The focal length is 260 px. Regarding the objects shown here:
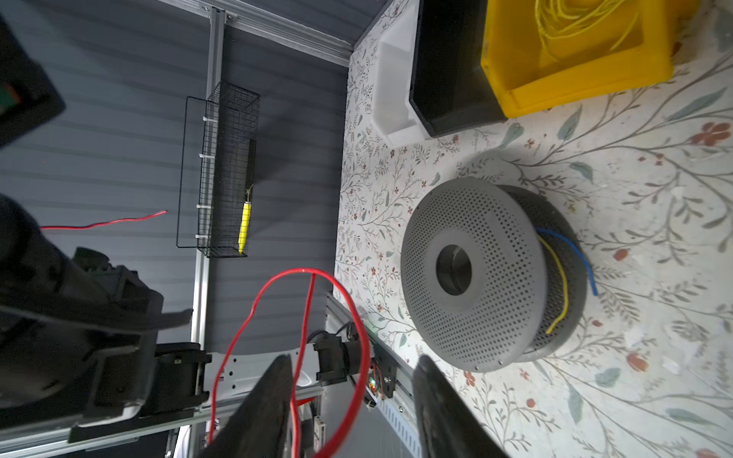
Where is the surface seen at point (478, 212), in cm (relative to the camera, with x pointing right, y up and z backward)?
(13.2, 1.1, -27.0)

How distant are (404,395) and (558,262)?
354 millimetres

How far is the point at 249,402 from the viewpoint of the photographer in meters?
0.068

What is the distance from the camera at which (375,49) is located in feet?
2.121

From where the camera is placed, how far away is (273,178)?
772 millimetres

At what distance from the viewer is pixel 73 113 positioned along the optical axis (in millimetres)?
579

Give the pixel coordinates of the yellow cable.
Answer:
[566, 292]

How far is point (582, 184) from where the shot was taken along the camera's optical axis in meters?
0.244

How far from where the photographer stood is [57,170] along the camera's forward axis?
1.880 ft

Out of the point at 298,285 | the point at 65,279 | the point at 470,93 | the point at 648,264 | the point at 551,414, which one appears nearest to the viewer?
the point at 65,279

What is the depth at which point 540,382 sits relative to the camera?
0.267 m

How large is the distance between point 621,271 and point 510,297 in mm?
89

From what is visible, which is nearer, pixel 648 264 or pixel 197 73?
pixel 648 264

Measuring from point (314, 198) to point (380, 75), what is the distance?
0.437m

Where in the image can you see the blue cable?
(575, 248)

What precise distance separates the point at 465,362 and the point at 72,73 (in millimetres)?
925

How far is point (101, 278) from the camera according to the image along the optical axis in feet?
0.544

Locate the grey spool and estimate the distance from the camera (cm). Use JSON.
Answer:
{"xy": [476, 221], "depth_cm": 27.2}

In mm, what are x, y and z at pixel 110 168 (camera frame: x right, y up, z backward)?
(-578, 123, -612)

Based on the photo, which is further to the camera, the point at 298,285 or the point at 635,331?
the point at 298,285
